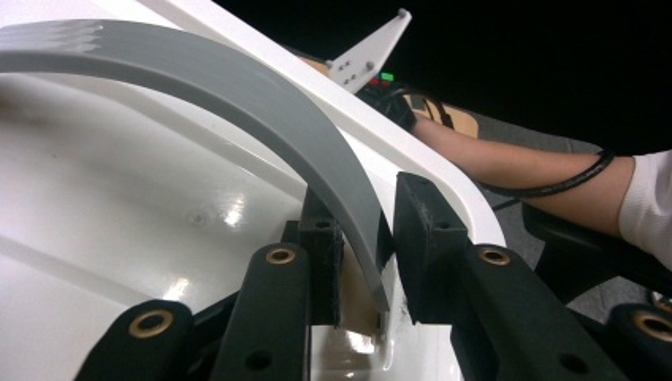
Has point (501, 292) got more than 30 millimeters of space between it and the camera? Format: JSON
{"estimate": true}
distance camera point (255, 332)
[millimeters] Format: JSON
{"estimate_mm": 53}
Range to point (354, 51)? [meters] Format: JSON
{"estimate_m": 0.317}
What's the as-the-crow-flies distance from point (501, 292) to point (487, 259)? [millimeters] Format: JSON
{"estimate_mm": 11}
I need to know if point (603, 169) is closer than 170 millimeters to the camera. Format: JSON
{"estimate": false}
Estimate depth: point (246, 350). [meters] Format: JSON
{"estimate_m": 0.050}
